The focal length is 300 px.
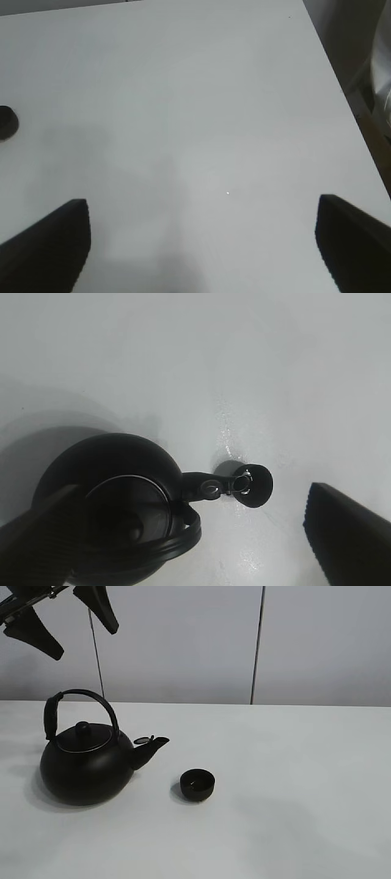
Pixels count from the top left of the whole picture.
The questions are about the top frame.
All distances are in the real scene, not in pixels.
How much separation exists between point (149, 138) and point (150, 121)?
0.031m

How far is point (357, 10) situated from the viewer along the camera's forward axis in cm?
79.6

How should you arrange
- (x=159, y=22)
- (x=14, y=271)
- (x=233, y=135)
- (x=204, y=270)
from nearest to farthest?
(x=14, y=271) < (x=204, y=270) < (x=233, y=135) < (x=159, y=22)

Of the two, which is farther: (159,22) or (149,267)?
(159,22)

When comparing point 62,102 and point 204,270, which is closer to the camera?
point 204,270

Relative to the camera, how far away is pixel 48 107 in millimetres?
499

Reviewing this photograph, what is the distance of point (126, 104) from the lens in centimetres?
49.5

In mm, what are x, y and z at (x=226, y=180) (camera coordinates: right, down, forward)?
(42, 61, 420)

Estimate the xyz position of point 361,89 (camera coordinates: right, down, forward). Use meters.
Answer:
(0.445, -0.125, 0.829)

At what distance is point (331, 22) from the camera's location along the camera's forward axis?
32.93 inches

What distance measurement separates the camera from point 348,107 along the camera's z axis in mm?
476

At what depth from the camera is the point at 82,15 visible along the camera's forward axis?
2.020ft

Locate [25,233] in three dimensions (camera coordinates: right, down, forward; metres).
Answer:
(-0.050, 0.029, 0.091)

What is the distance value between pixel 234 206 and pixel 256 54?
0.280 m

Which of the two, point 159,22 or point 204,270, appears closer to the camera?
point 204,270

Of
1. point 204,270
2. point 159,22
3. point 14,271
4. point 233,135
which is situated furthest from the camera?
point 159,22

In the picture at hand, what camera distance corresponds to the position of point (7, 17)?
0.621 m

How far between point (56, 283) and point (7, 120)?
446mm

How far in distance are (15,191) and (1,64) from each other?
260 mm

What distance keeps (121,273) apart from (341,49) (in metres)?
0.866

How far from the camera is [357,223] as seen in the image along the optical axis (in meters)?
0.093

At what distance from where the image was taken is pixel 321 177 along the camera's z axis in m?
0.417

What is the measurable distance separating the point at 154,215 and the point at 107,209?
0.063 meters
